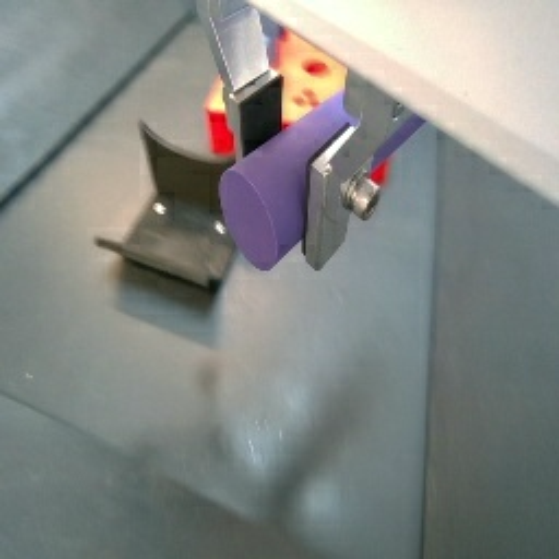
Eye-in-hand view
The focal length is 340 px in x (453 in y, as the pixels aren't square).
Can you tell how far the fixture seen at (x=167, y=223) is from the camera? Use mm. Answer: 383 millimeters.
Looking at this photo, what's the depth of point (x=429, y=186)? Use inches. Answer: 16.8 inches.
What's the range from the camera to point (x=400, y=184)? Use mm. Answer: 428 millimeters.
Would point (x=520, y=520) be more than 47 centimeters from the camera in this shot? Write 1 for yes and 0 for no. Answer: 0
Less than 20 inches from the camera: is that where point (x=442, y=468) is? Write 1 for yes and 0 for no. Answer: 1
